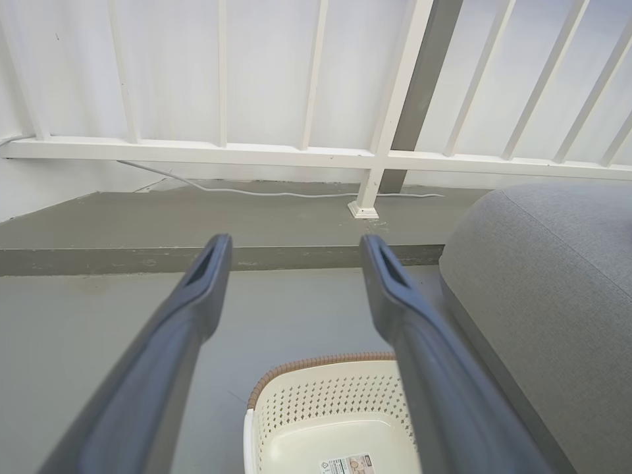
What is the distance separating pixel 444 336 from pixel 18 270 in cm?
85.3

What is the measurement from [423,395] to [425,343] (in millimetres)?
10

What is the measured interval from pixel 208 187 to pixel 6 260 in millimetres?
487

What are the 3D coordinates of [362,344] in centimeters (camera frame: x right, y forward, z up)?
(9.1, 65.8, -21.4)

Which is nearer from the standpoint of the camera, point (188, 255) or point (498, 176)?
point (188, 255)

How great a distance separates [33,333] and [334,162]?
71.1 centimetres

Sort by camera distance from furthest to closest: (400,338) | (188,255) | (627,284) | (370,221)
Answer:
1. (370,221)
2. (188,255)
3. (627,284)
4. (400,338)

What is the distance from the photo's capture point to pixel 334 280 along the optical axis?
785 millimetres

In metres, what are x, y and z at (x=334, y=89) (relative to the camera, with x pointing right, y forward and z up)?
(0.053, 0.912, 0.421)

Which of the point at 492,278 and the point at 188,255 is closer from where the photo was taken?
the point at 492,278

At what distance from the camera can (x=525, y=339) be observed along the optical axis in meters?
0.508

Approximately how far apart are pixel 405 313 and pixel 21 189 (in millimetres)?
887

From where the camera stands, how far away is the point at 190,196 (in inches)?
33.20

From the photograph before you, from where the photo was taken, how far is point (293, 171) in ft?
3.311

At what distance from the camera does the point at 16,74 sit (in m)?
0.520

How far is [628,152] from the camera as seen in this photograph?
112.1 cm

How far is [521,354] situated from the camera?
0.515 metres

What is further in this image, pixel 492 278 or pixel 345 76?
pixel 345 76

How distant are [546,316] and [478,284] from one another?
5.03 inches

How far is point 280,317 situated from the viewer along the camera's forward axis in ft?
2.209

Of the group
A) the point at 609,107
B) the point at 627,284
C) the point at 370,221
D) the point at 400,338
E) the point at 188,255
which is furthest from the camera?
the point at 609,107

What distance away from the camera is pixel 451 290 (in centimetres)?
67.0

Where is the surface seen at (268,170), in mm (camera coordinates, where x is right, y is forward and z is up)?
(-147, 991, 207)
